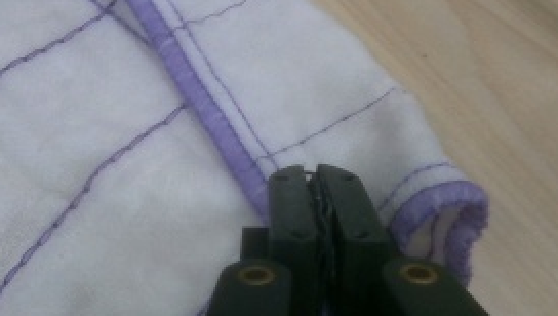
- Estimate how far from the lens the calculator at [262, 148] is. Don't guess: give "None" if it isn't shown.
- None
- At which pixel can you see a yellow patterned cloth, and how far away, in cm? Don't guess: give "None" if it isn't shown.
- None
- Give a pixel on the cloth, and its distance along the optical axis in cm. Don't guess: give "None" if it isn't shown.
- [42, 132], 13.0 cm
